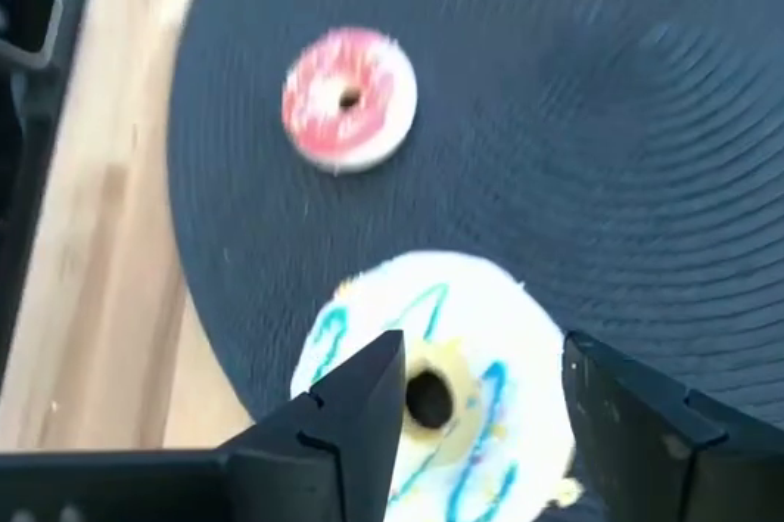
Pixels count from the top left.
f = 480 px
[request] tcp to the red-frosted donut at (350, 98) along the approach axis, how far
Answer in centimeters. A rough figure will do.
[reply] 7
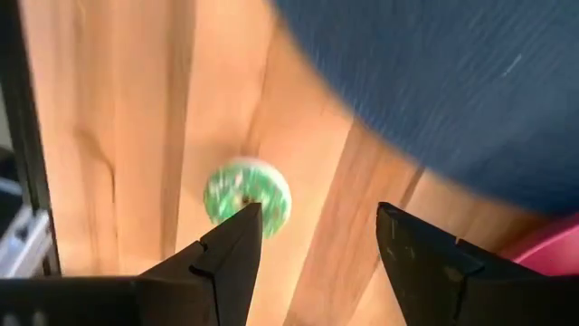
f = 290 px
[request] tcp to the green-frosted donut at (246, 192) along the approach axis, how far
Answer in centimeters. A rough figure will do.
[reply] 3
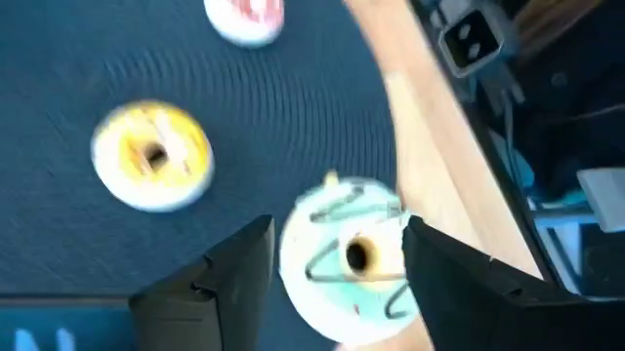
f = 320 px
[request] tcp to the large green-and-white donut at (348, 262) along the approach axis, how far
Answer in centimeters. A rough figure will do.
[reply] 5
